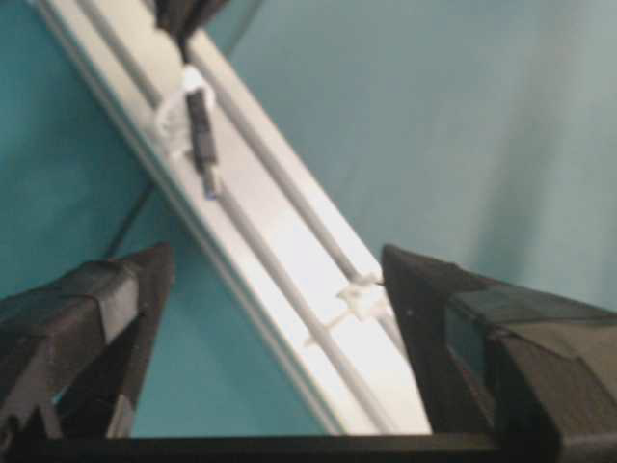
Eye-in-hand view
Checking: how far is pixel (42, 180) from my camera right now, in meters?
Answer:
0.293 m
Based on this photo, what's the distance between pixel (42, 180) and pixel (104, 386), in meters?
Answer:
0.193 m
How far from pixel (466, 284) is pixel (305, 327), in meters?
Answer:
0.155 m
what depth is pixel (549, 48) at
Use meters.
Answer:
0.413 m
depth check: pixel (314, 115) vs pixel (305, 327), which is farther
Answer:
Pixel (314, 115)
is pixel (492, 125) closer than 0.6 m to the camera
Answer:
Yes
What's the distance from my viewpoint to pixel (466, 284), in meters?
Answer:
0.119 m
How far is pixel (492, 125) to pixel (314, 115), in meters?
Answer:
0.113 m
